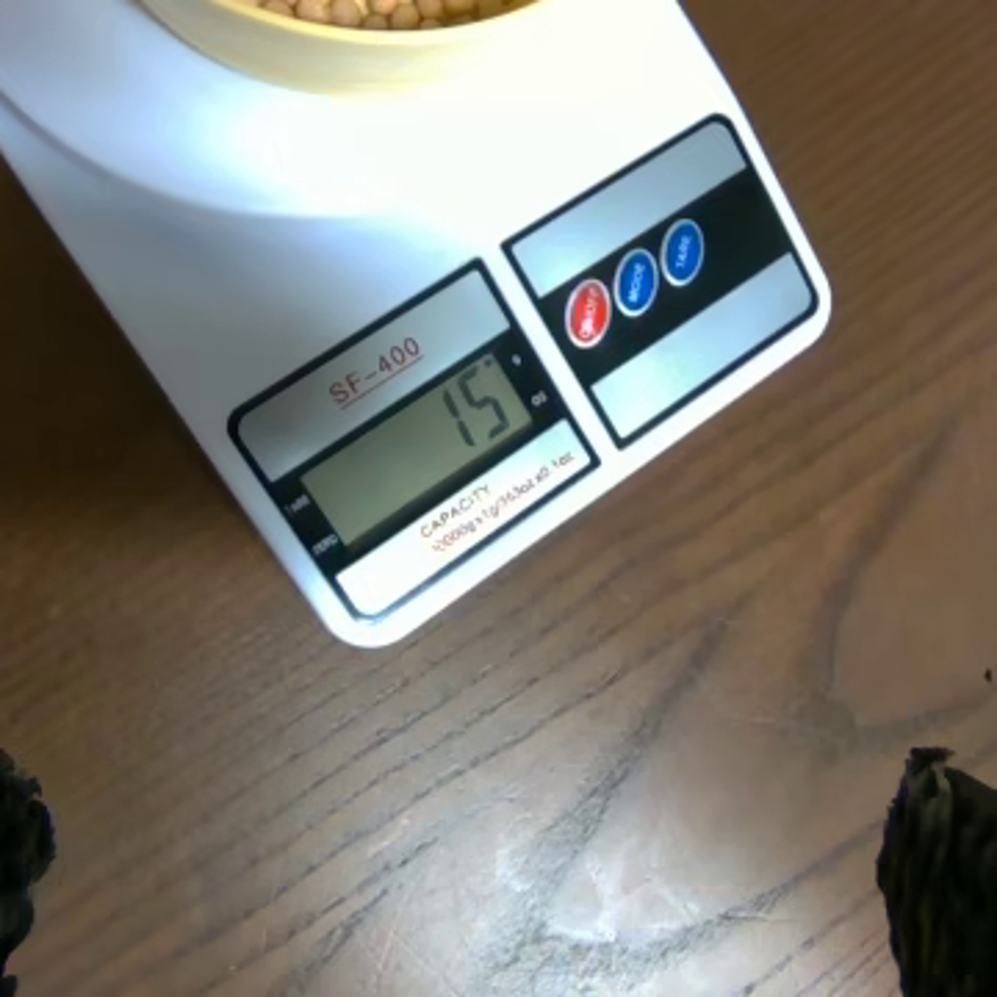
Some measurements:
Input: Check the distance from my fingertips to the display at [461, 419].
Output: It measures 12.0 cm.
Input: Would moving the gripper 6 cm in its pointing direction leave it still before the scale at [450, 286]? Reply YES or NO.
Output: YES
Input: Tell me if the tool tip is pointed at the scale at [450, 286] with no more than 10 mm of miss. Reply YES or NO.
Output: NO
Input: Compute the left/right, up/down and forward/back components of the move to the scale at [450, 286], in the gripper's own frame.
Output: It's 0.5 cm to the left, 2.6 cm up and 13.0 cm forward in the gripper's frame.
